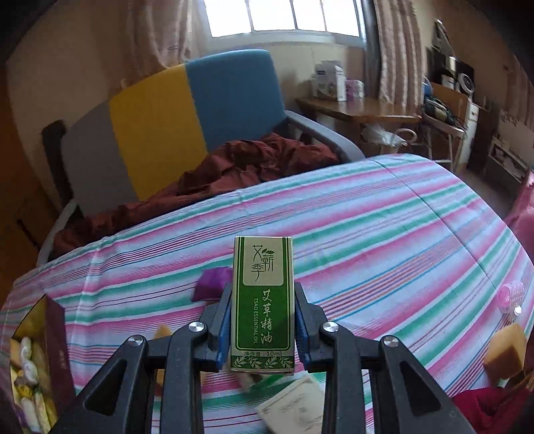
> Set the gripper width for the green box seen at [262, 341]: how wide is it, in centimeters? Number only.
3.1
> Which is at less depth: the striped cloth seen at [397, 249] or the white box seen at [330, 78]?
striped cloth
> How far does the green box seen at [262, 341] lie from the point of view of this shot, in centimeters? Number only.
8.7
